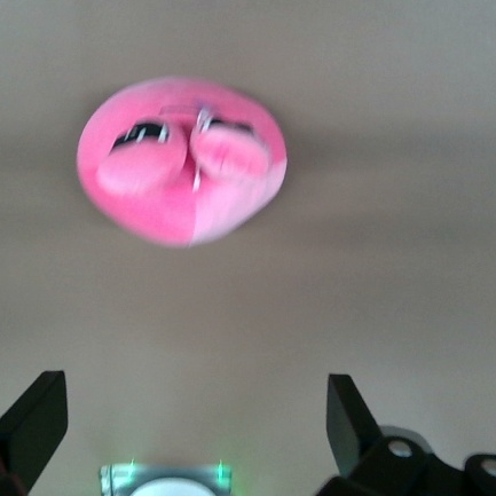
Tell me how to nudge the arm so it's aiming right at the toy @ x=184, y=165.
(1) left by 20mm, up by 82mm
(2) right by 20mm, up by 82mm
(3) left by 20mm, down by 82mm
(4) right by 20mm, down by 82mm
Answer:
(1) left by 20mm, up by 82mm
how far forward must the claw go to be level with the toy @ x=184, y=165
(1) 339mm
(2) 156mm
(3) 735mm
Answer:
(2) 156mm
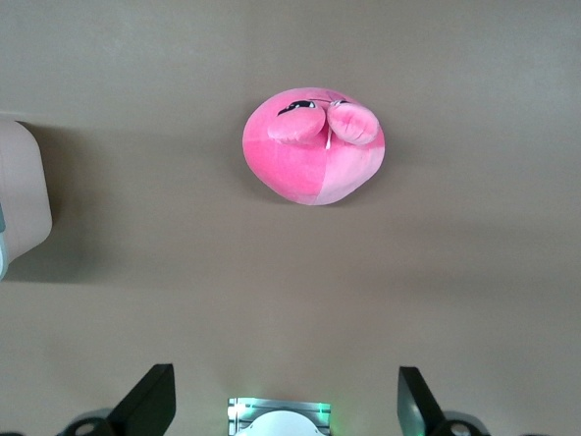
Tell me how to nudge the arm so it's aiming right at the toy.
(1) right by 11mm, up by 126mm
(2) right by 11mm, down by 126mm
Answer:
(1) right by 11mm, up by 126mm
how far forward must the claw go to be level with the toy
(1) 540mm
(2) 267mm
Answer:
(2) 267mm
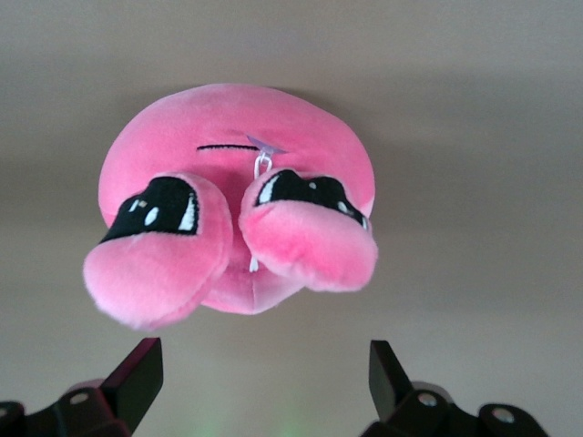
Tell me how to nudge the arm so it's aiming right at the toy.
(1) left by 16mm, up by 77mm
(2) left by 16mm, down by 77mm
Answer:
(1) left by 16mm, up by 77mm
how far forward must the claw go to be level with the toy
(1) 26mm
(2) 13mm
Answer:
(2) 13mm
